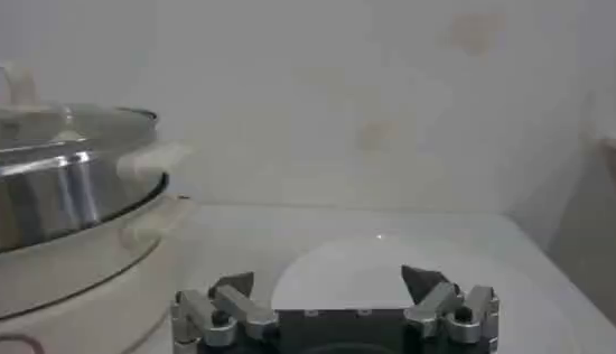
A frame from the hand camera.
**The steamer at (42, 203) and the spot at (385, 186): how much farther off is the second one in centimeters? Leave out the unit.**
41.8

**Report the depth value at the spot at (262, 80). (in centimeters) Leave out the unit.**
66.7

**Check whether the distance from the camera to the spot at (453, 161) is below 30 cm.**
No.

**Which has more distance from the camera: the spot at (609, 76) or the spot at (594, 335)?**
spot at (609, 76)

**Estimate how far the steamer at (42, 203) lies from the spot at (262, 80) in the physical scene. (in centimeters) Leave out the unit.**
45.3

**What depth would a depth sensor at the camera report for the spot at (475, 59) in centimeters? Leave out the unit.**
61.0

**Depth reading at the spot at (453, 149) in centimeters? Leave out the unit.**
65.7

